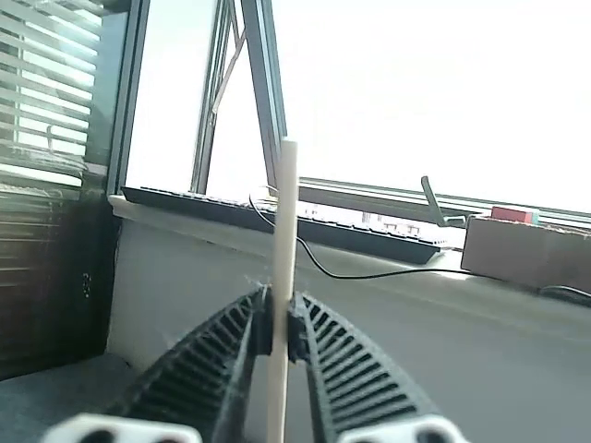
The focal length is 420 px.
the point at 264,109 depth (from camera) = 0.884m.
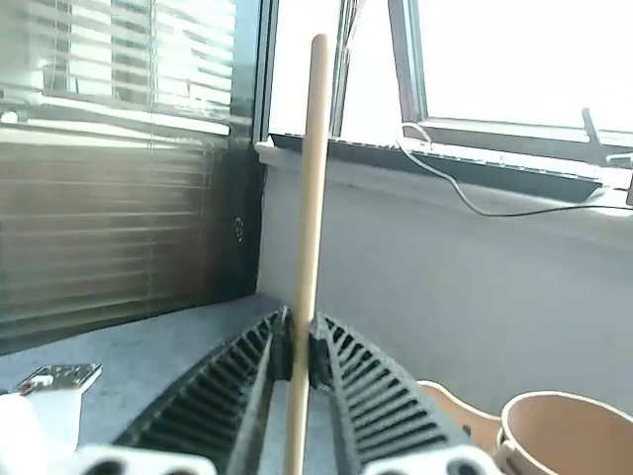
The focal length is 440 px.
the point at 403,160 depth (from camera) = 0.507m.
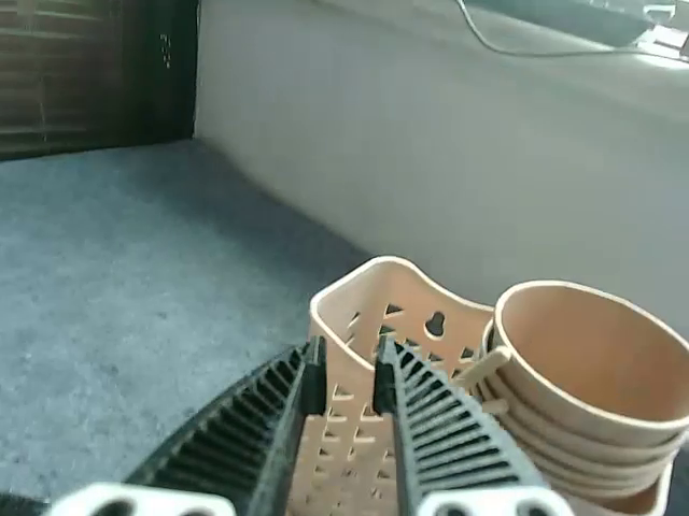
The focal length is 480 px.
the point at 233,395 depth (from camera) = 0.101m.
